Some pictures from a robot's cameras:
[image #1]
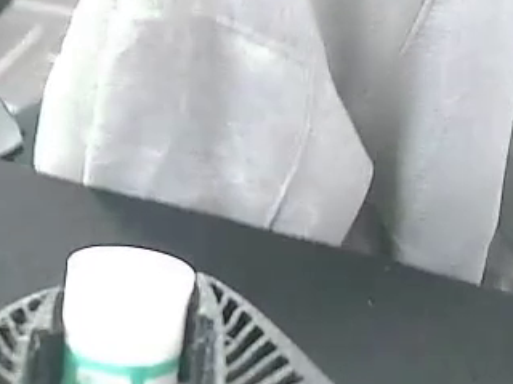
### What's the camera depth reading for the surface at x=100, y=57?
50.7 cm

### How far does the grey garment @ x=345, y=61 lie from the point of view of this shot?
58.7 cm

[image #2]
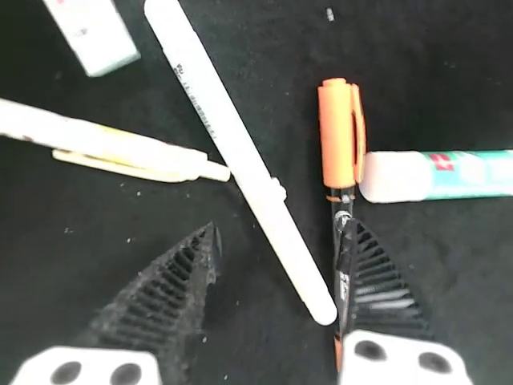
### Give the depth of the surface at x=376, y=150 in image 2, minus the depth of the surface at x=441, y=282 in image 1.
-33.2 cm

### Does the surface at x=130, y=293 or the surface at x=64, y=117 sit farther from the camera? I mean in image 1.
The surface at x=64, y=117

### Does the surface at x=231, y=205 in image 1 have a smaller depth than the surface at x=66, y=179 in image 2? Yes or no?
No

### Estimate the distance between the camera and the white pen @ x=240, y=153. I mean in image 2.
13.4 cm

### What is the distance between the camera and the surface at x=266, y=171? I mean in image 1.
56.8 cm

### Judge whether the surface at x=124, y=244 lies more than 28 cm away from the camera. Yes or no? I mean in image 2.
No

